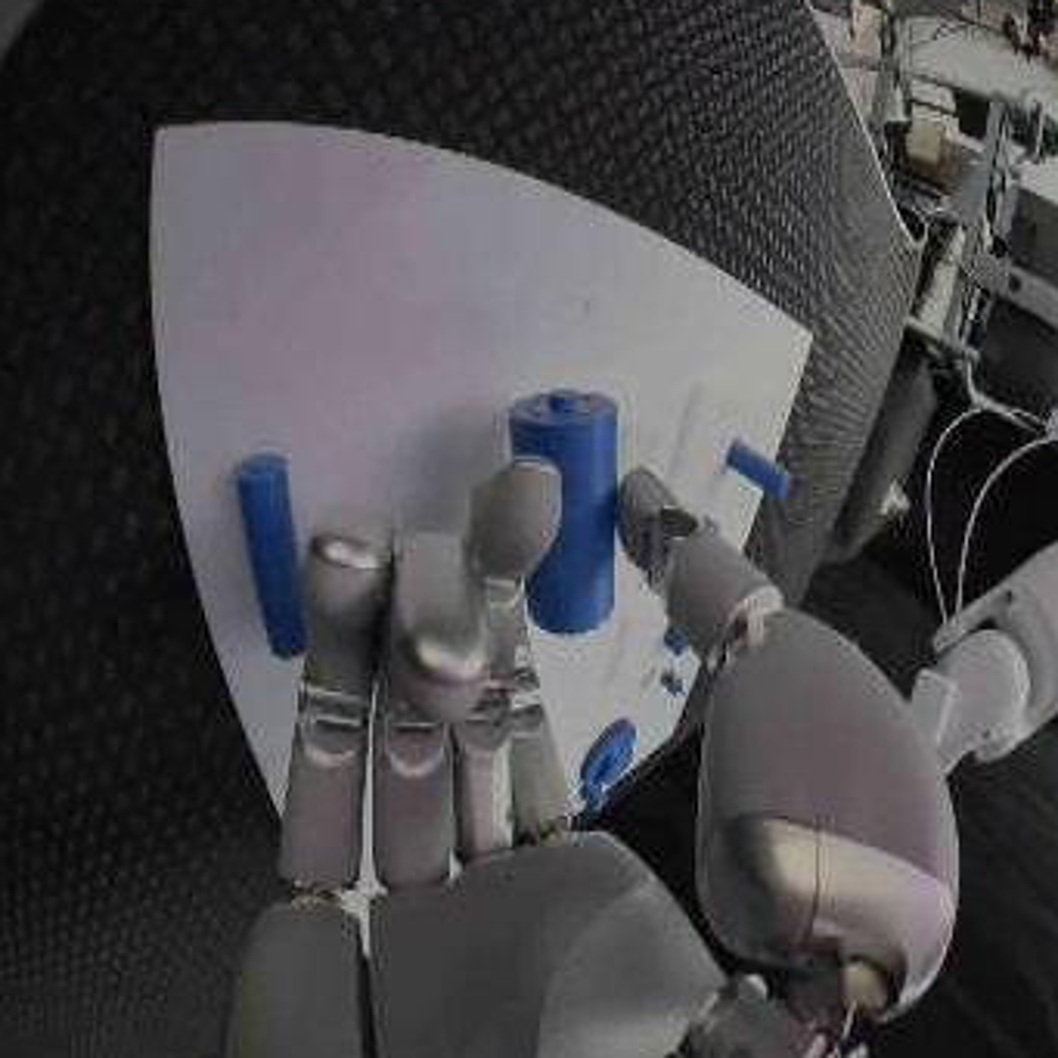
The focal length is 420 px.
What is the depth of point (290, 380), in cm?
9.2
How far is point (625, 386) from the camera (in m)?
0.175
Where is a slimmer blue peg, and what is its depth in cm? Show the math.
Location: (268, 553)
Edges: (259, 458), (285, 658)
Size in the image = sqrt((285 - 259)**2 + (658 - 458)**2) = 202 px
Physical size ~ 4.9 cm
Distance from the camera = focal length * physical size / size in the image = 420 * 4.9 / 202 = 10.2 cm
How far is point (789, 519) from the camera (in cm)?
43.1
